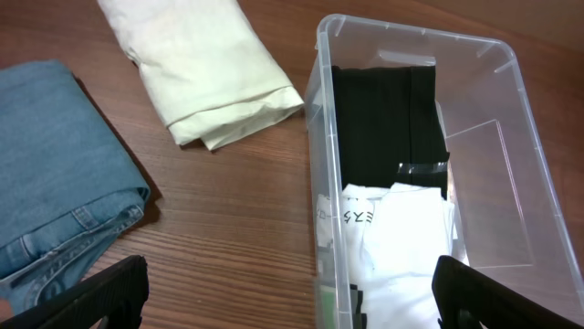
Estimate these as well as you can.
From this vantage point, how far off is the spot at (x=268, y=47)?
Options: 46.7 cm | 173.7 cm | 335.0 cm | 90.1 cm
46.7 cm
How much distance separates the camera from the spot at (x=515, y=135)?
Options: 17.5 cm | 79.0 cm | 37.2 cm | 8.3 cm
37.2 cm
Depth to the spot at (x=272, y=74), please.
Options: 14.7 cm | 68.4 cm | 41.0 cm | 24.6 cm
41.0 cm
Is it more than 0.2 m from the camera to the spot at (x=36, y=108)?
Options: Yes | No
Yes
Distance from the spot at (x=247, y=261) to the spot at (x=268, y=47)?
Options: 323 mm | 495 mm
323 mm
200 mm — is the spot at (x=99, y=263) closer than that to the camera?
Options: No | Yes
No
